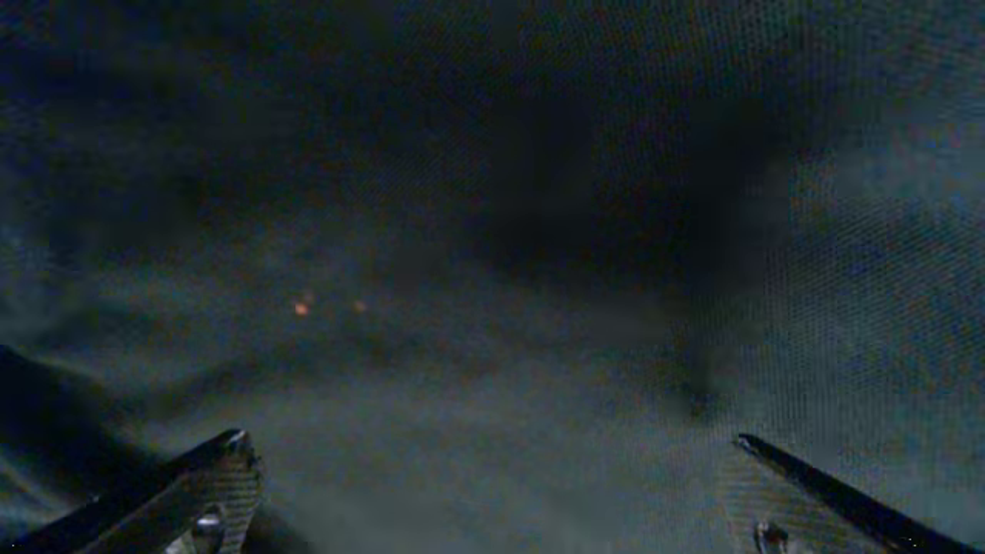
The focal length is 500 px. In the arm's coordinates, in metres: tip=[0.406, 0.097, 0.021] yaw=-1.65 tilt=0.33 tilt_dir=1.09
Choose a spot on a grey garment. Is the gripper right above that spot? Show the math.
Grey garment: at (416, 236)
Going straight down, the gripper lands at: (525, 382)
Error right in the image ~ -0.028 m
Error up in the image ~ 0.035 m
Image right, in the arm's axes = (cos(yaw), sin(yaw)) = (cos(-1.65), sin(-1.65)) = (-0.079, -0.997)
Image up, in the arm's axes = (-sin(yaw), cos(yaw)) = (0.997, -0.079)
Move = error right * image right + error up * image up = -0.028 * (-0.079, -0.997) + 0.035 * (0.997, -0.079) = (0.037, 0.025) m
Goal = tip + move = (0.406, 0.097) + (0.037, 0.025) = (0.443, 0.122) m
Distance to move = sqrt(0.037**2 + 0.025**2) = 0.045 m
Lined up (within 0.02 m)? 0.045 >= 0.02, so no
